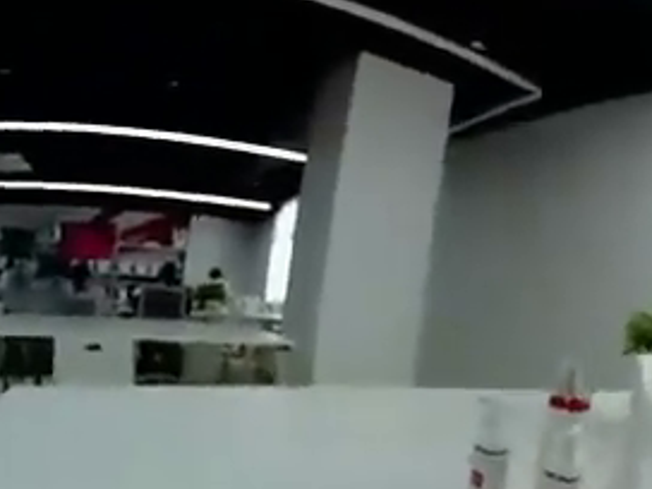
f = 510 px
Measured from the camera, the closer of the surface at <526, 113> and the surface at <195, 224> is the surface at <526, 113>.
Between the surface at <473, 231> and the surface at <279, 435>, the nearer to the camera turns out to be the surface at <279, 435>.
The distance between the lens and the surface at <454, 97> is 11.9 ft.
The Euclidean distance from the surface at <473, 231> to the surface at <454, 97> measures 3.4 ft.
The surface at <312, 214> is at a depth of 10.6 ft.
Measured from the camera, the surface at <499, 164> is 12.0 ft away.
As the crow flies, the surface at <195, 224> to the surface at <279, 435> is 15.3 ft.
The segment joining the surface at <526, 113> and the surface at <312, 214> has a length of 5.6 ft.
